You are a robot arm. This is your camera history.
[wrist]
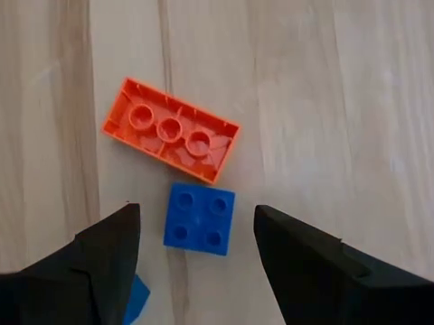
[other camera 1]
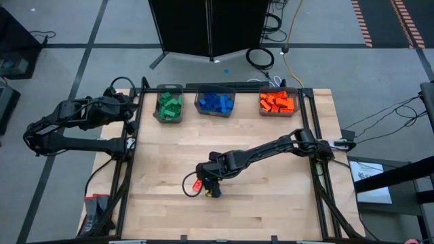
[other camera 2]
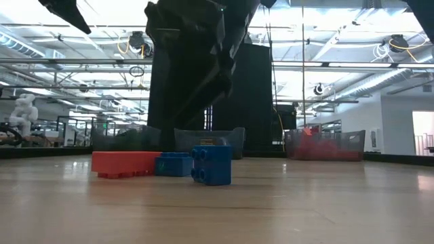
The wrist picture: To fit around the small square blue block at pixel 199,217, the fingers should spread 1.3 inches.
